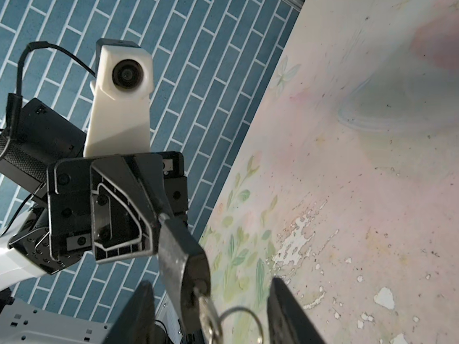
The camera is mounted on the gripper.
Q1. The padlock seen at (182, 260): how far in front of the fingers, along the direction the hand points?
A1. About 0.017 metres.

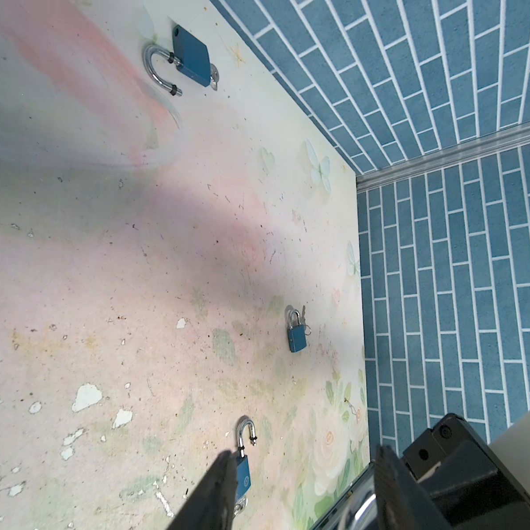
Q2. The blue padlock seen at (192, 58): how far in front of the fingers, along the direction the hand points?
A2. About 0.358 metres.

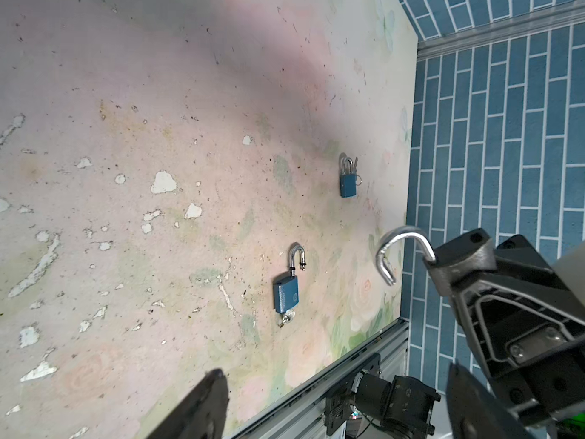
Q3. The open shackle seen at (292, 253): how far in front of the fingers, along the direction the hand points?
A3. About 0.260 metres.

